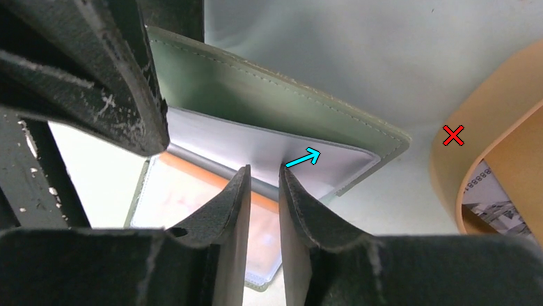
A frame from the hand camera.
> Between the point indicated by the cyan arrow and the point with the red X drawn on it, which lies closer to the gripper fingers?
the point indicated by the cyan arrow
